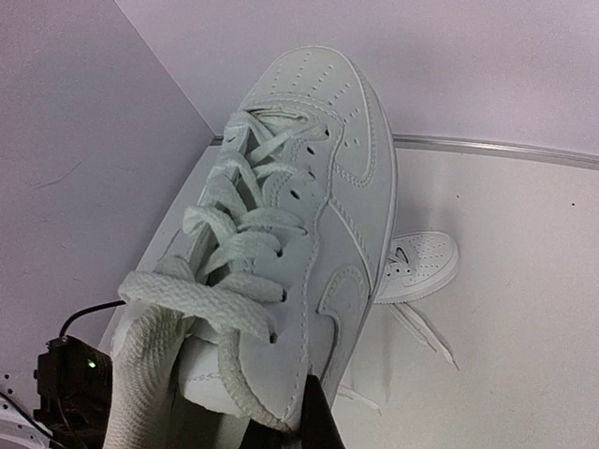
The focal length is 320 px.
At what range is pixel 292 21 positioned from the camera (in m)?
0.494

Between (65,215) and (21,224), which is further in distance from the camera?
(65,215)

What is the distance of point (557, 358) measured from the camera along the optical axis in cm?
29.7

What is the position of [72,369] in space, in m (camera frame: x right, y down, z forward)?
(-0.179, 0.118, 0.202)

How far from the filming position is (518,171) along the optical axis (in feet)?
1.502

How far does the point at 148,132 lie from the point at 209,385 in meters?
0.786

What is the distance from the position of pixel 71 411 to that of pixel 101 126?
1.993 feet

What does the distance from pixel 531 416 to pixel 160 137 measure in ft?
3.035

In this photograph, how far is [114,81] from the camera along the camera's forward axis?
61.8 cm

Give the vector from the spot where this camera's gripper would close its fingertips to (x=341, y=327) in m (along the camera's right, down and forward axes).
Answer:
(0.014, -0.017, 0.009)

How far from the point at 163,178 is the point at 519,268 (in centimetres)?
79.5

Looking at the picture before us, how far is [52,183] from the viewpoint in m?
0.532

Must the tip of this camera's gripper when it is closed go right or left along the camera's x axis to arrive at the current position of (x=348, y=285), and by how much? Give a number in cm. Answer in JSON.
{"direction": "right", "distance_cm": 1.7}

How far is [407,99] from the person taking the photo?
54.3 centimetres

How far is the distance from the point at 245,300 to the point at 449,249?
1.284ft

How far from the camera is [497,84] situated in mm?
426

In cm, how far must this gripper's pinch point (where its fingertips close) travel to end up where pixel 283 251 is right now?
4.4

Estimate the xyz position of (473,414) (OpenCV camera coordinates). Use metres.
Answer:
(0.226, 0.238, 0.312)

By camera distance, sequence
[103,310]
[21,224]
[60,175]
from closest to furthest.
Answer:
[21,224], [60,175], [103,310]

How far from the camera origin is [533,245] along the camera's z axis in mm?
388

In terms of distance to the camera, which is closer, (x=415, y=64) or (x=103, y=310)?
(x=415, y=64)

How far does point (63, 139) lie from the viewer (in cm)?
53.9

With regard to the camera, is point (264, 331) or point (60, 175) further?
point (60, 175)

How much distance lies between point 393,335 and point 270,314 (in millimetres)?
388

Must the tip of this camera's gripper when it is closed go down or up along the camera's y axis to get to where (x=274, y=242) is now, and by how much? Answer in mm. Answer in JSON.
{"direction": "up", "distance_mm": 46}

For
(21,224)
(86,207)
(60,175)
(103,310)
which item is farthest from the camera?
(103,310)

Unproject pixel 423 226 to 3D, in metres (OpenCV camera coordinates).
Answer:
(0.207, 0.002, 0.483)
